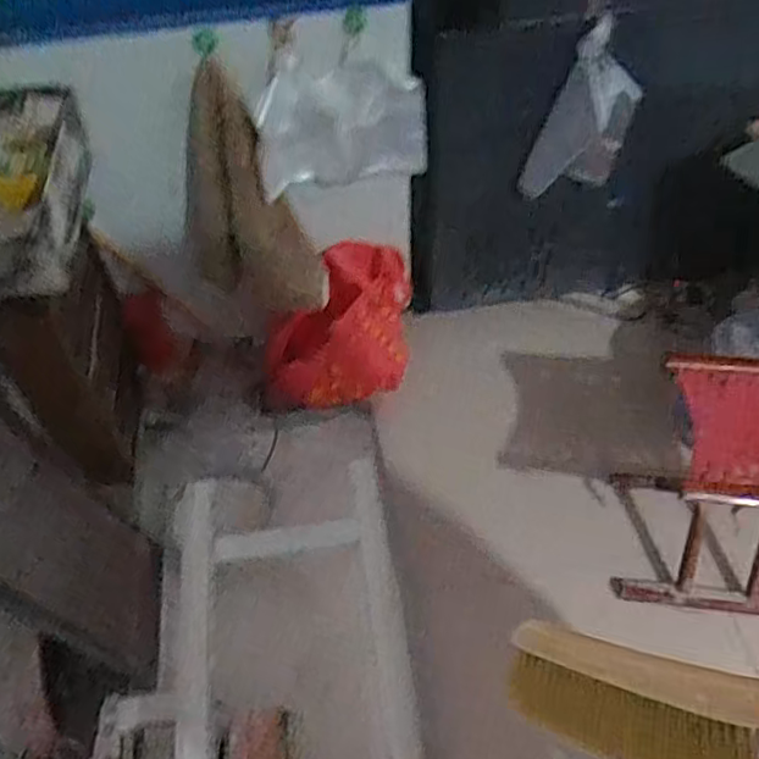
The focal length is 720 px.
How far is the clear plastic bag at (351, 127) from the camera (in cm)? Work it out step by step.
Opposite edges: (255, 124), (426, 124)
Physical span ~ 28.0 cm
Apparent span = 426 - 255 = 171 px
Depth = focal length * physical span / apparent span = 720 * 28.0 / 171 = 117.9 cm
